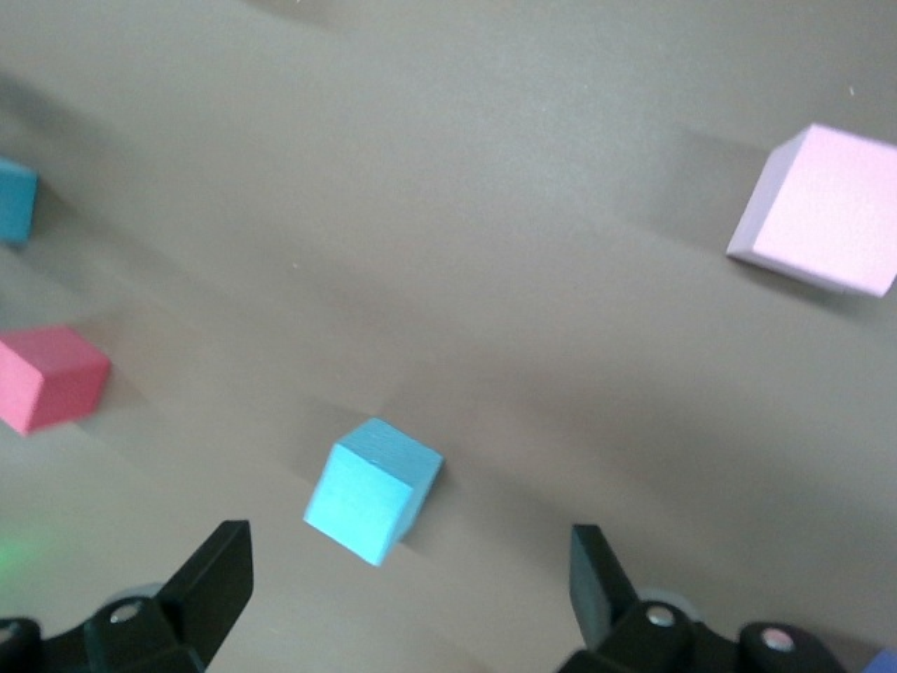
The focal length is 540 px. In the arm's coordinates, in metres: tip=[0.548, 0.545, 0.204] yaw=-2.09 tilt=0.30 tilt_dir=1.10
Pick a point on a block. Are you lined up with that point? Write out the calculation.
Block: pixel (372, 490)
Going straight down, the gripper lands at: (526, 388)
Offset right in the picture ≈ -0.086 m
Offset up in the picture ≈ -0.056 m
Picture right, in the arm's axes = (cos(yaw), sin(yaw)) = (cos(-2.09), sin(-2.09)) = (-0.496, -0.868)
Picture up, in the arm's axes = (-sin(yaw), cos(yaw)) = (0.868, -0.496)
Move = offset right × picture right + offset up × picture up = -0.086 × (-0.496, -0.868) + (-0.056) × (0.868, -0.496) = (-0.006, 0.102) m
Goal = tip + move = (0.548, 0.545) + (-0.006, 0.102) = (0.542, 0.647) m
Distance to move = √((-0.006)² + 0.102²) = 0.102 m
Lined up (within 0.02 m)? 0.102 ≥ 0.02, so no
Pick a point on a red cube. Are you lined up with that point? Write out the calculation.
Red cube: pixel (53, 372)
Going straight down, the gripper lands at: (526, 388)
Offset right in the picture ≈ -0.361 m
Offset up in the picture ≈ 0.003 m
Picture right, in the arm's axes = (cos(yaw), sin(yaw)) = (cos(-2.09), sin(-2.09)) = (-0.496, -0.868)
Picture up, in the arm's axes = (-sin(yaw), cos(yaw)) = (0.868, -0.496)
Move = offset right × picture right + offset up × picture up = -0.361 × (-0.496, -0.868) + 0.003 × (0.868, -0.496) = (0.182, 0.312) m
Goal = tip + move = (0.548, 0.545) + (0.182, 0.312) = (0.730, 0.857) m
Distance to move = √(0.182² + 0.312²) = 0.361 m
Lined up (within 0.02 m)? 0.361 ≥ 0.02, so no
